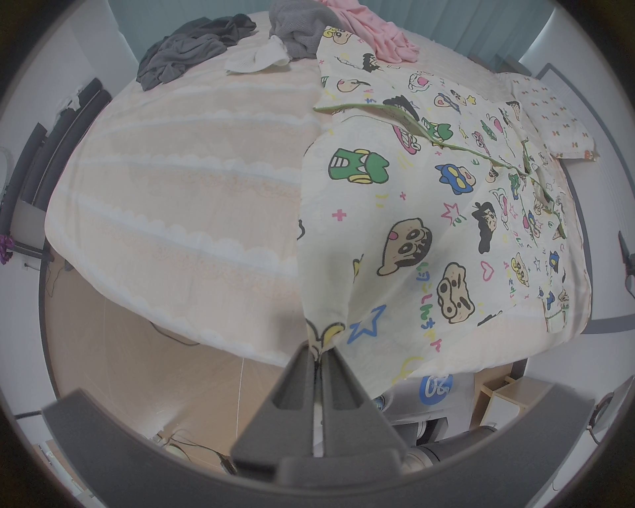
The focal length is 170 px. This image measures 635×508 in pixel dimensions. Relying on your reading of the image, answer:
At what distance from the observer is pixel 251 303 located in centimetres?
12.2

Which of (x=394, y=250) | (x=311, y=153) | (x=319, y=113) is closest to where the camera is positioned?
(x=394, y=250)

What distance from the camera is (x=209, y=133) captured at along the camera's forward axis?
0.500 ft

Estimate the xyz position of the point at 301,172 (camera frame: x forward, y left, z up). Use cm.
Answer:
(14.3, 1.3, 7.2)

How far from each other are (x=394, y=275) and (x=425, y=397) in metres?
0.367

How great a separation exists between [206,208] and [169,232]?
4.3cm

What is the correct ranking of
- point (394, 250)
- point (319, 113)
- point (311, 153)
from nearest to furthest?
point (394, 250)
point (311, 153)
point (319, 113)

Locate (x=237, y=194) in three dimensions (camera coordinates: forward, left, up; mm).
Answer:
(137, 68, 52)

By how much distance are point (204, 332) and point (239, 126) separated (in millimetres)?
212

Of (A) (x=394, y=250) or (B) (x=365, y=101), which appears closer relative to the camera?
(A) (x=394, y=250)

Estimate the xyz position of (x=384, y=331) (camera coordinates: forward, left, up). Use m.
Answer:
(0.103, -0.045, -0.051)

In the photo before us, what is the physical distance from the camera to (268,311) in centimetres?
12.2

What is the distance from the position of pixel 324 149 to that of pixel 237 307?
0.482ft

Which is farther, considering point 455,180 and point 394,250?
point 455,180

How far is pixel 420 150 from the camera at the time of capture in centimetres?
14.4

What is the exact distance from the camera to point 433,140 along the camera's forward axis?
0.481ft

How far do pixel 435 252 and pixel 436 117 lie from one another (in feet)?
0.647

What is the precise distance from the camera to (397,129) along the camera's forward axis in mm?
141

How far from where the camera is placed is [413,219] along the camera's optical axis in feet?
0.406

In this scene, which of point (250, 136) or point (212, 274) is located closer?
point (212, 274)

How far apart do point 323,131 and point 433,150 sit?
0.397ft

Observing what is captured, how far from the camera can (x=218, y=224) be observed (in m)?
0.131

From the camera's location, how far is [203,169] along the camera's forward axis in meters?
0.141
